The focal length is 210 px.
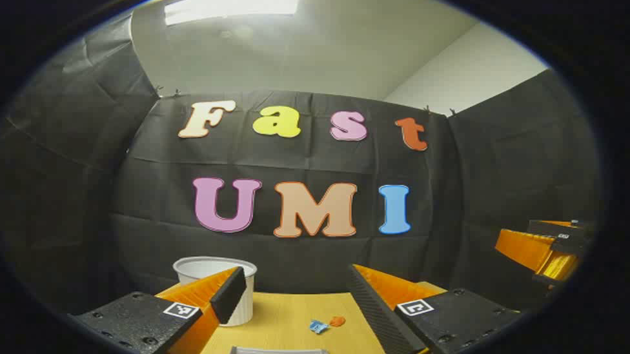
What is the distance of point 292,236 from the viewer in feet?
1.870

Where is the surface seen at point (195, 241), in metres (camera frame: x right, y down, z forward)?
(-0.357, 0.220, 0.520)

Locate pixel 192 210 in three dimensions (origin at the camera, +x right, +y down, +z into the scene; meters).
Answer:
(-0.372, 0.113, 0.540)

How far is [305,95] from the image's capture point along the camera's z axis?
0.690m

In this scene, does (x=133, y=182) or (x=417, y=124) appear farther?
(x=417, y=124)

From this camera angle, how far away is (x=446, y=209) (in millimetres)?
672

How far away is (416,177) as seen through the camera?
673mm

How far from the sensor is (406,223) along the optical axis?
2.080 ft

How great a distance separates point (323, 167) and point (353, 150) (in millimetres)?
122

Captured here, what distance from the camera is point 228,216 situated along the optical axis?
55.7cm

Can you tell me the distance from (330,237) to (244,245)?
0.255 meters

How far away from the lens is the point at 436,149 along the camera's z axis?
0.715m

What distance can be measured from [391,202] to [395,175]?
0.343 ft

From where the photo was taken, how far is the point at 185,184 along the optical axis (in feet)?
1.818

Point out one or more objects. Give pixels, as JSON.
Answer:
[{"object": "tabletop", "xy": [294, 330]}, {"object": "white garbage bin", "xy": [216, 269]}, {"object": "orange scrap", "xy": [337, 322]}]

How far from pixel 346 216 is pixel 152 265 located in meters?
0.684
